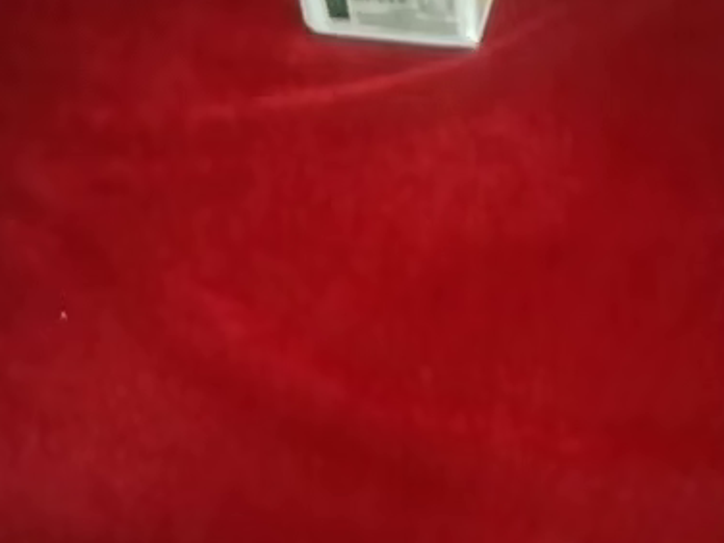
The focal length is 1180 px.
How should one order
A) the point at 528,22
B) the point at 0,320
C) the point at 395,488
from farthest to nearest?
the point at 528,22 > the point at 0,320 > the point at 395,488

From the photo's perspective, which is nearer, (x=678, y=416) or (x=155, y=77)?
(x=678, y=416)

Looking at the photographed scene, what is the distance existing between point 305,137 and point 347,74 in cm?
3.9

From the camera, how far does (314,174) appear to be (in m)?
0.478

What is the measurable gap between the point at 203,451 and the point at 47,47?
230mm

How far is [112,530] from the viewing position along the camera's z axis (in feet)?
1.277

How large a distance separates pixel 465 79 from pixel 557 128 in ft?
0.156

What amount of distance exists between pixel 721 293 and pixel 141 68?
0.872 ft

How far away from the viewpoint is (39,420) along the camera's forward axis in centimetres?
41.8

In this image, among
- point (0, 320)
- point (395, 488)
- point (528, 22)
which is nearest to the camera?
point (395, 488)

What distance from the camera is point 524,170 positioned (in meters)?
0.468

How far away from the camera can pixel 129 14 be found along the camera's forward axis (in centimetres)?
55.0

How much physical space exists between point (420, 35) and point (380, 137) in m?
0.056

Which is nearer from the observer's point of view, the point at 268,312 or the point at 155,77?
the point at 268,312

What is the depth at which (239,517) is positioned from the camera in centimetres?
38.7

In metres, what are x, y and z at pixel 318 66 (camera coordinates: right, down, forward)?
(-0.019, -0.088, 0.516)

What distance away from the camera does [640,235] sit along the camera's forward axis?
17.41 inches

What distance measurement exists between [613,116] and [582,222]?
57 millimetres

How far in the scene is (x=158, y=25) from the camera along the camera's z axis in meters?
0.542

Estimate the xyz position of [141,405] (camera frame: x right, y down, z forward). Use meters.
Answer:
(-0.079, 0.048, 0.418)

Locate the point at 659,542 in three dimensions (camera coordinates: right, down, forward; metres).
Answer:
(0.093, 0.085, 0.368)

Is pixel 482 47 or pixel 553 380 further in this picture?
pixel 482 47

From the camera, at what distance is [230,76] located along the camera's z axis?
51.8 centimetres
